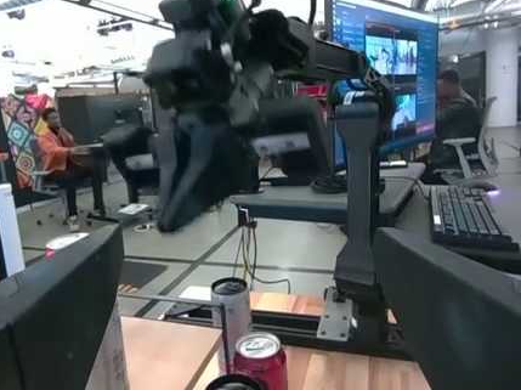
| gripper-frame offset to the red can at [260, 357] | Right: 0.043 metres, down: 0.299 metres, forward: 0.259 metres. |
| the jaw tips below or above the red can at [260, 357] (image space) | Above. |
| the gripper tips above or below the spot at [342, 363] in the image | Above. |
